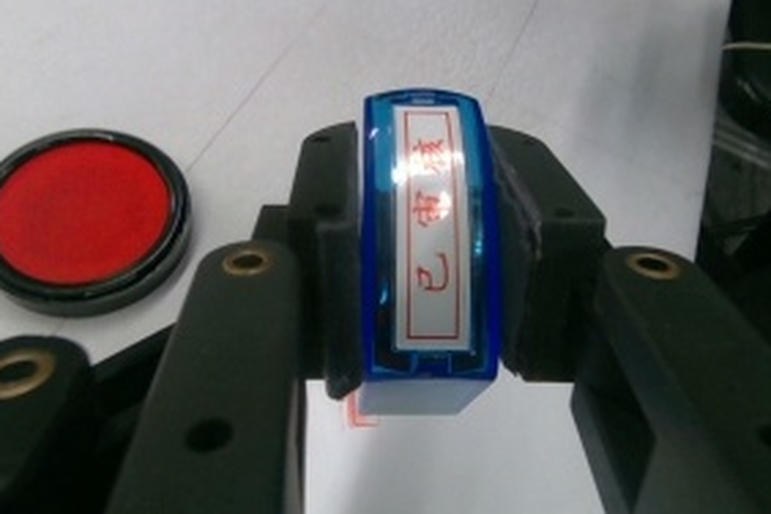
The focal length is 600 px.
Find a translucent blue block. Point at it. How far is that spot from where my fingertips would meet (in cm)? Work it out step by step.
Where the fingertips would meet: at (403, 206), depth ≈ 10.8 cm
Translucent blue block: at (430, 299), depth ≈ 8.6 cm
Forward = object depth - fingertip depth = 8.6 - 10.8 = -2.2 cm
Right of the fingertips ≈ 0.3 cm
Down from the fingertips ≈ 1.4 cm
Straight-line distance = √(forward² + right² + down²) = √((-2.2)² + 0.3² + 1.4²) = 2.6 cm
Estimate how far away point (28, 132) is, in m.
0.223
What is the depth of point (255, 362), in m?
0.061
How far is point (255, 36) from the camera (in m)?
0.270
